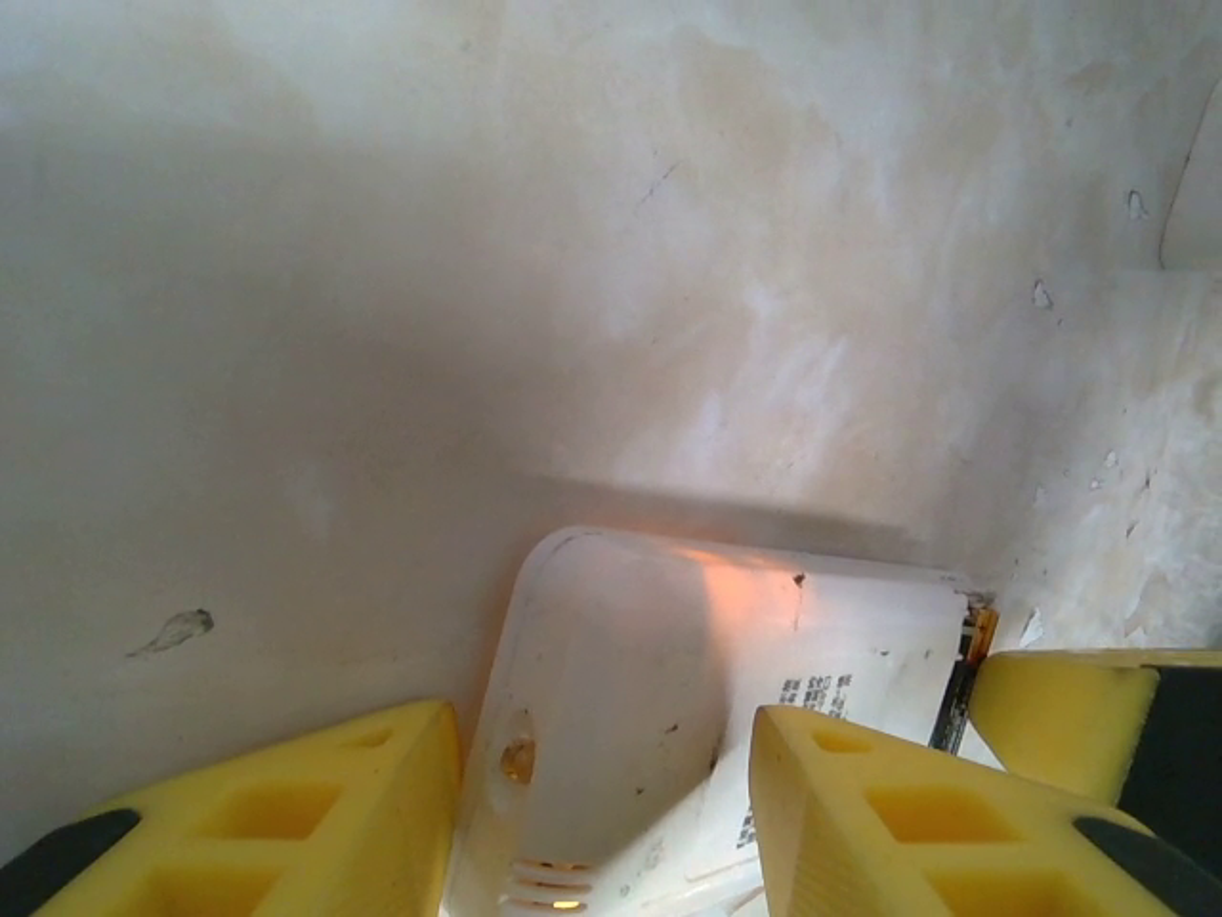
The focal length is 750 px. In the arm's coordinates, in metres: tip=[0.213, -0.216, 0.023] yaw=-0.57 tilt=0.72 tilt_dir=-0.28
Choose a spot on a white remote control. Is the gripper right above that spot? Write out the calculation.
White remote control: at (631, 725)
Spot straight below the gripper: (604, 739)
Gap right in the picture: about -0.002 m
Gap up in the picture: about 0.007 m
Picture right, in the arm's axes = (cos(yaw), sin(yaw)) = (cos(-0.57), sin(-0.57)) = (0.842, -0.540)
Picture up, in the arm's axes = (-sin(yaw), cos(yaw)) = (0.540, 0.842)
Move = gap right * picture right + gap up * picture up = -0.002 * (0.842, -0.540) + 0.007 * (0.540, 0.842) = (0.002, 0.007) m
Target = tip + move = (0.213, -0.216) + (0.002, 0.007) = (0.215, -0.209) m
Length of the move = sqrt(0.002^2 + 0.007^2) = 0.007 m
Lined up (within 0.02 m)? 0.007 < 0.02, so yes
